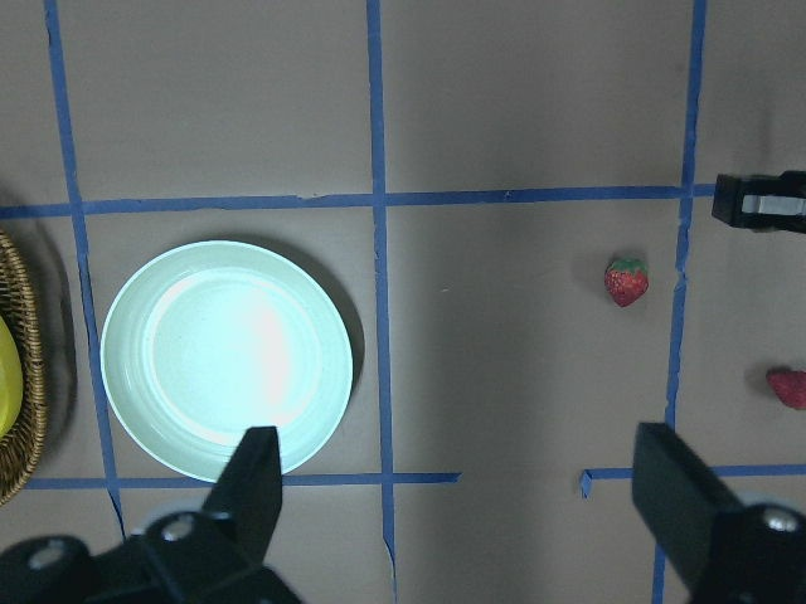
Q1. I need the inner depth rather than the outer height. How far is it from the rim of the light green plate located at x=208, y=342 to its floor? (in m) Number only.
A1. 0.017

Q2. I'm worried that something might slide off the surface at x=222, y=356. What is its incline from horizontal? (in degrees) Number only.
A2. 1

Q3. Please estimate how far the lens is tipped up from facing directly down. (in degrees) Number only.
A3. 12

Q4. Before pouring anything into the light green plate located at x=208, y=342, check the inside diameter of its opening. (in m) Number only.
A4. 0.185

